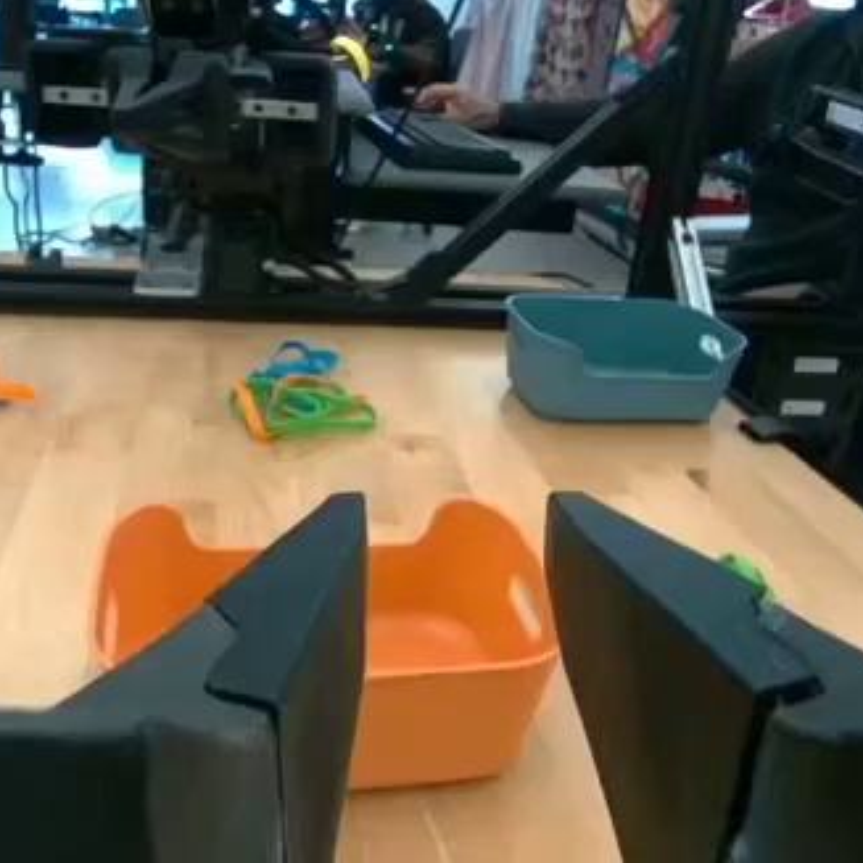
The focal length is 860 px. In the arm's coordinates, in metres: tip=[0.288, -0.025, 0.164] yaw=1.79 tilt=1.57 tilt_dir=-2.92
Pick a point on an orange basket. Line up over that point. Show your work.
Orange basket: pixel (439, 716)
Going straight down, the gripper lands: below the image
Gap right in the image ≈ 0.017 m
Gap up in the image ≈ 0.117 m
Image right, in the arm's axes = (cos(yaw), sin(yaw)) = (cos(1.79), sin(1.79)) = (-0.217, 0.976)
Image up, in the arm's axes = (-sin(yaw), cos(yaw)) = (-0.976, -0.217)
Move = gap right × image right + gap up × image up = 0.017 × (-0.217, 0.976) + 0.117 × (-0.976, -0.217) = (-0.118, -0.009) m
Goal = tip + move = (0.288, -0.025) + (-0.118, -0.009) = (0.170, -0.034) m
Length of the move = √((-0.118)² + (-0.009)²) = 0.118 m
Lined up before the move (within 0.02 m)? 0.118 ≥ 0.02, so no
